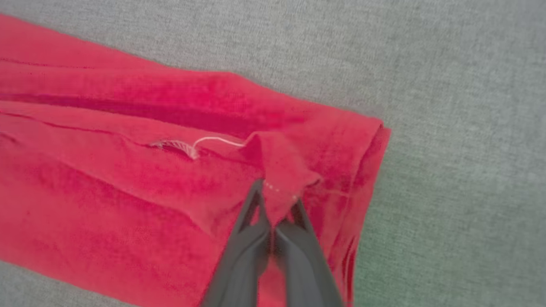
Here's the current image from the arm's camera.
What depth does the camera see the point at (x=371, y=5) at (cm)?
15.7 cm
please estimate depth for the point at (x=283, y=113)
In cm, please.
14.0 cm
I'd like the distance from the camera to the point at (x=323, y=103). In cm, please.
15.2 cm
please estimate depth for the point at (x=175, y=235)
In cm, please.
14.9 cm
